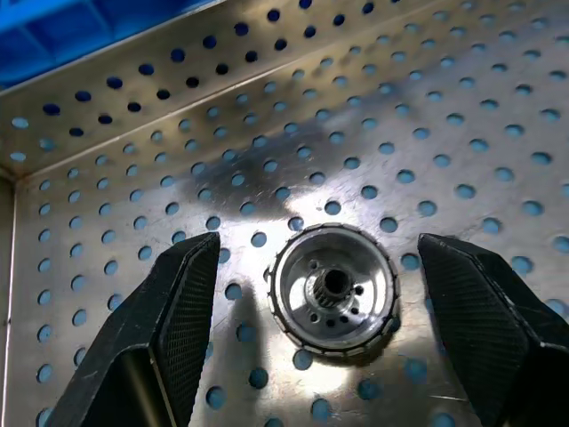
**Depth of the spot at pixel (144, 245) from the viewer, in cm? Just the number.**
14

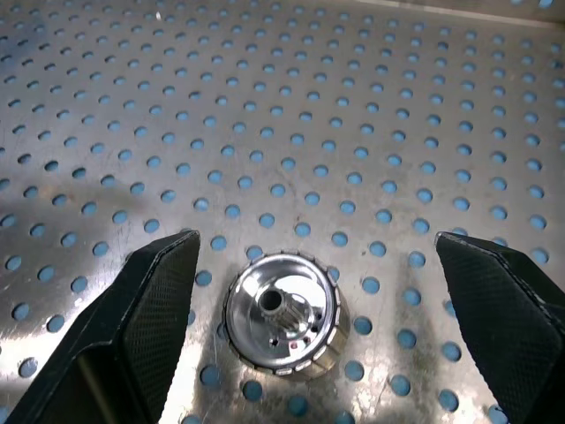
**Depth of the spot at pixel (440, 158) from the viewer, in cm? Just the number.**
16

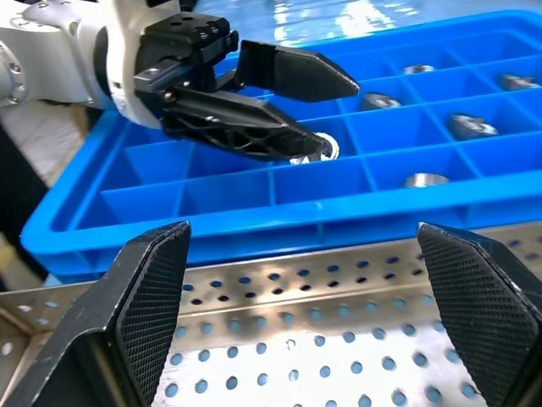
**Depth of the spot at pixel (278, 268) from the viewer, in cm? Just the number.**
16

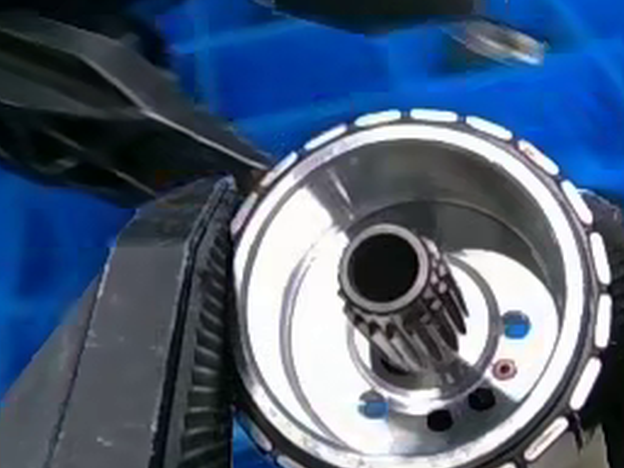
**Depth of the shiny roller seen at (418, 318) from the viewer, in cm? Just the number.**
9

